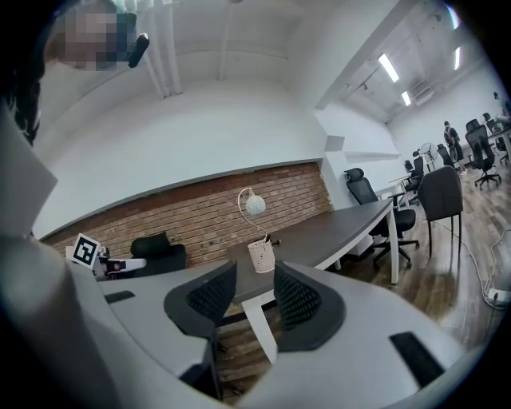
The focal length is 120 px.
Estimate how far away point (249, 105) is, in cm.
136.5
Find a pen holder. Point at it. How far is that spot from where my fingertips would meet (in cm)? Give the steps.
Where the fingertips would meet: at (248, 258), depth ≈ 10.7 cm
Pen holder: at (261, 252), depth ≈ 39.7 cm
Forward = object depth − fingertip depth = 39.7 − 10.7 = 29.0 cm
Right of the fingertips ≈ 2.6 cm
Down from the fingertips ≈ 12.2 cm
Distance = √(forward² + right² + down²) = √(29.0² + 2.6² + 12.2²) = 31.6 cm
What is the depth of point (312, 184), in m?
1.452
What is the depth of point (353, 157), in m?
1.850
